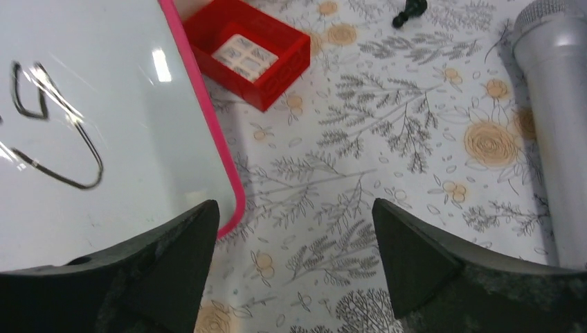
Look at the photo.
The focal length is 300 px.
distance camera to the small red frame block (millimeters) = 276
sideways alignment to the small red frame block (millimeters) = 63 to the left
